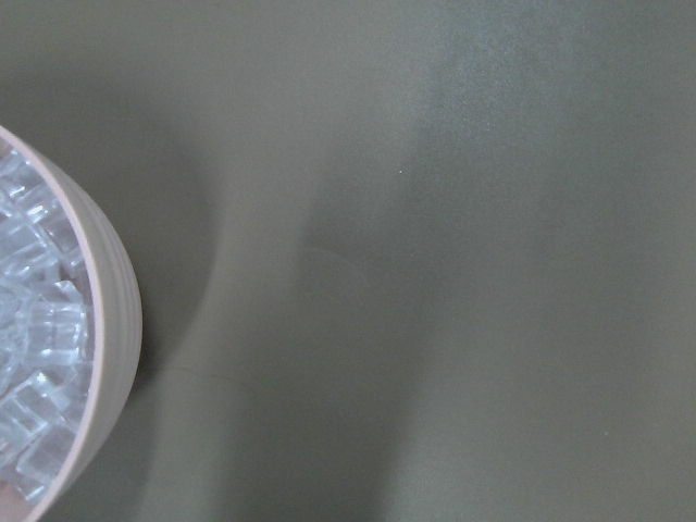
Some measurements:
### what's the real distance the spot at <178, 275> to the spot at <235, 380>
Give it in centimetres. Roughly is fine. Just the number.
7

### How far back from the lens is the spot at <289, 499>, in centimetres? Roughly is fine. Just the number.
28

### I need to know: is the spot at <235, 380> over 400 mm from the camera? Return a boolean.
False

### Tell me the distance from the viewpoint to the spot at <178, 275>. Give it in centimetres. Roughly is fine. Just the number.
29

